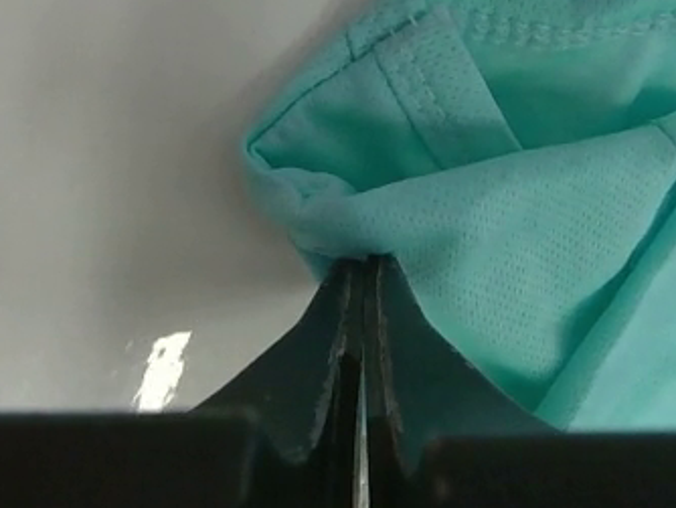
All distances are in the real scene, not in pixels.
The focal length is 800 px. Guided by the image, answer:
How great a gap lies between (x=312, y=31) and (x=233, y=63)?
15 mm

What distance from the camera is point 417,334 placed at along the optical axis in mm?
106

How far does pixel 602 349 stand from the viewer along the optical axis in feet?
0.533

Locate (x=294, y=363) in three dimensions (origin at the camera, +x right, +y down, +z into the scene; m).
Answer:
(-0.005, 0.013, 0.096)

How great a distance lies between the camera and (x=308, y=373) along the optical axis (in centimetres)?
9.3

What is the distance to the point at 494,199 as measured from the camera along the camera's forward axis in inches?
5.62

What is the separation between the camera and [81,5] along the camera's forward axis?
121mm

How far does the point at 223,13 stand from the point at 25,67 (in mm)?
32

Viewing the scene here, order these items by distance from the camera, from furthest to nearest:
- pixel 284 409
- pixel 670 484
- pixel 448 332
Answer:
pixel 448 332 > pixel 284 409 > pixel 670 484

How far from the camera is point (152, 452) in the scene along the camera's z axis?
0.034m

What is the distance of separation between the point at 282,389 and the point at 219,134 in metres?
0.062

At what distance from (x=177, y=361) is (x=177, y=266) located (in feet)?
0.063

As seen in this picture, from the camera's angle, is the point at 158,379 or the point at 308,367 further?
the point at 158,379

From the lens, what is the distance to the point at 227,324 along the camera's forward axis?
0.151 m

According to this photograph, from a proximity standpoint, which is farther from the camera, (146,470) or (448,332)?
(448,332)

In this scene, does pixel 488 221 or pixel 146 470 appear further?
pixel 488 221

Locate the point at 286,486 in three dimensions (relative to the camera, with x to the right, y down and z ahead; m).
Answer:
(-0.003, 0.013, 0.045)

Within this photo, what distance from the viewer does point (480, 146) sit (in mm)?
147

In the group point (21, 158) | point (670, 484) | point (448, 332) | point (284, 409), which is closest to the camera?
point (670, 484)

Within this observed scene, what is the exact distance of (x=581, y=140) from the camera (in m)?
0.152

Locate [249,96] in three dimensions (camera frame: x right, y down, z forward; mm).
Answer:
(-15, -27, 135)

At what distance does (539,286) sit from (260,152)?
0.195 ft
